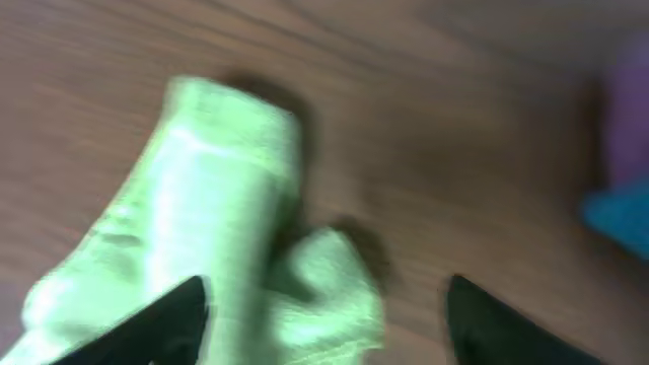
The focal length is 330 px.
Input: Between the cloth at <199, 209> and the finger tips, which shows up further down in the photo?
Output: The finger tips.
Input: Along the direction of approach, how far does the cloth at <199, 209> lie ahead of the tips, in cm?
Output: Approximately 7.6 centimetres.
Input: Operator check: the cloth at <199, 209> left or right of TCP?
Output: Left!
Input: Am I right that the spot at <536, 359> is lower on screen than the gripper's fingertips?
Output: Yes.
